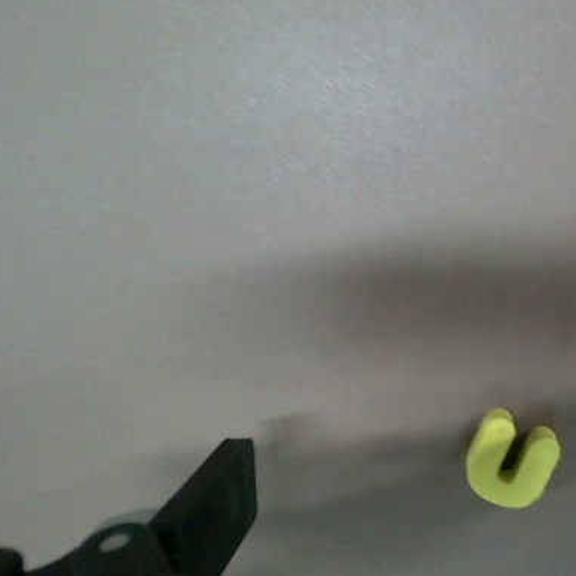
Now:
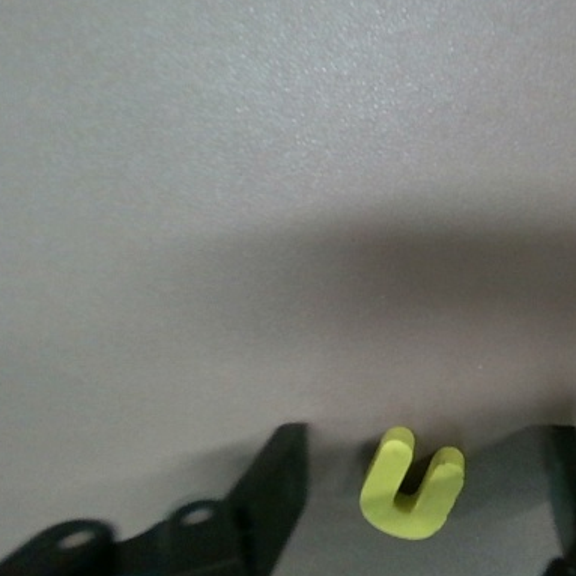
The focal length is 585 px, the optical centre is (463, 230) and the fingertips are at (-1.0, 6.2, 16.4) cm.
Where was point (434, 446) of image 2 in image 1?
[530, 424]
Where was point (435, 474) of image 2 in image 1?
[531, 450]
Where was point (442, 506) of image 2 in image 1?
[540, 478]
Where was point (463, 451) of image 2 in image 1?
[555, 430]
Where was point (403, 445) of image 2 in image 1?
[506, 423]
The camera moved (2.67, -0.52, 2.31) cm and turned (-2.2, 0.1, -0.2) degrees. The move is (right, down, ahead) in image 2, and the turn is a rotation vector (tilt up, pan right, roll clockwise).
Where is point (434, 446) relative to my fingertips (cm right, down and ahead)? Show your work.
Same point in image 1: (530, 424)
Lens distortion: small
Without the rotation = (530, 424) rotated by (2.2, -0.1, 0.2) degrees = (528, 400)
Shift in x = 528 - 434 = 94 px
Pixels from centre = 528 - 463 = 65 px
Depth = (focal length * move right - pixels from centre * move ahead) / shift = (585 * 2.67 - 65 * 2.31) / 94 = (1561.95 - 150.15) / 94 = 1411.8 / 94 = 15.0 cm
Right of the camera = (x - centre x) * depth / focal length = (434 - 463) * 15.0 / 585 = -0.7 cm
Down from the camera = (y - centre y) * depth / focal length = (446 - 230) * 15.0 / 585 = 5.5 cm
From the fingertips = (right, down, depth) - fingertips = (-0.7, 5.5, 15.0) - (-1.0, 6.2, 16.4) = (0.3, -0.7, -1.4) cm
Would the fingertips close on that exact spot? yes
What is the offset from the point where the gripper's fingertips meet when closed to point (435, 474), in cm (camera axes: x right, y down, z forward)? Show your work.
Same point in image 1: (531, 450)
Lens distortion: small
Without the rotation = (531, 450) rotated by (2.2, -0.1, 0.2) degrees = (528, 425)
Shift in x = 528 - 435 = 93 px
Pixels from centre = 528 - 463 = 65 px
Depth = (focal length * move right - pixels from centre * move ahead) / shift = (585 * 2.67 - 65 * 2.31) / 93 = (1561.95 - 150.15) / 93 = 1411.8 / 93 = 15.2 cm
Right of the camera = (x - centre x) * depth / focal length = (435 - 463) * 15.2 / 585 = -0.7 cm
Down from the camera = (y - centre y) * depth / focal length = (474 - 230) * 15.2 / 585 = 6.3 cm
From the fingertips = (right, down, depth) - fingertips = (-0.7, 6.3, 15.2) - (-1.0, 6.2, 16.4) = (0.3, 0.1, -1.2) cm
Would the fingertips close on that exact spot? yes
